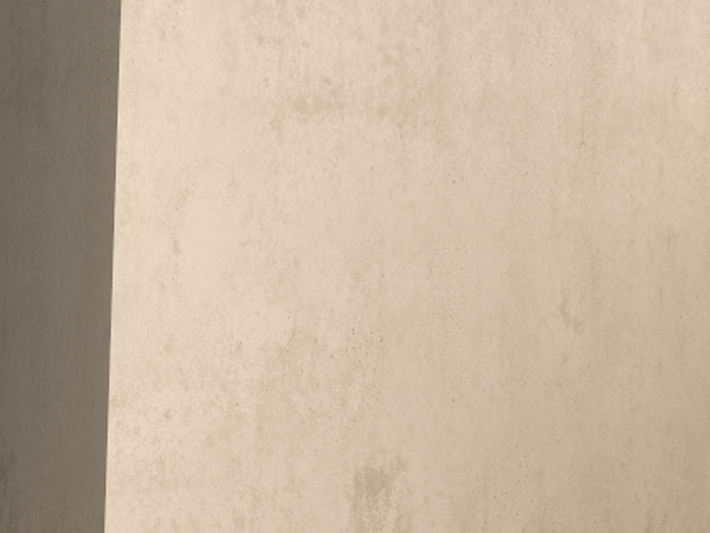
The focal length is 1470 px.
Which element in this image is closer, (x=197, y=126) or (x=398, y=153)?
(x=197, y=126)

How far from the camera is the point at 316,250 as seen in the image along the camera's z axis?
308cm

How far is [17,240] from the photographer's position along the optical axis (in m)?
3.16

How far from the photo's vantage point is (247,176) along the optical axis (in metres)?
2.97

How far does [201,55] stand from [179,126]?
0.15 m

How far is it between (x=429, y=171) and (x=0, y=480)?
1154 mm

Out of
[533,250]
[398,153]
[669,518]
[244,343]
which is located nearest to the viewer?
[244,343]

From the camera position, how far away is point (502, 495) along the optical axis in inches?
135

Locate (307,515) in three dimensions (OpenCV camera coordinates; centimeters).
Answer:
(-10, 52, 310)

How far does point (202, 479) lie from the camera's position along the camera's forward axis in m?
2.94

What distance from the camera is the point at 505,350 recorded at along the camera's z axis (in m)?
3.42

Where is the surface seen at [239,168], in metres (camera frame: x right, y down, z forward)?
(-0.23, -0.20, 2.96)

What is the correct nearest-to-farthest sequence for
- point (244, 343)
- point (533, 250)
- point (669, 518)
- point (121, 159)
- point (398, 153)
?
1. point (121, 159)
2. point (244, 343)
3. point (398, 153)
4. point (533, 250)
5. point (669, 518)

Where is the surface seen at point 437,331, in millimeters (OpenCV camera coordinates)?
(185, 145, 3293)

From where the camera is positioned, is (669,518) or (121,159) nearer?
(121,159)

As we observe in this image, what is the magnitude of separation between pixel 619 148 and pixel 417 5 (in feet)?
2.33

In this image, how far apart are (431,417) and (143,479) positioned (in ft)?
2.38

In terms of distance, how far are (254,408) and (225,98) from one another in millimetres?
631

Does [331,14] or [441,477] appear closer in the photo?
[331,14]

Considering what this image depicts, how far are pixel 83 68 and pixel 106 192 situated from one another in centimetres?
27

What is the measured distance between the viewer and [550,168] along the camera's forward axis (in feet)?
11.4

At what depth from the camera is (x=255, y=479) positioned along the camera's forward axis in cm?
302

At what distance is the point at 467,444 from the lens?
11.0 ft
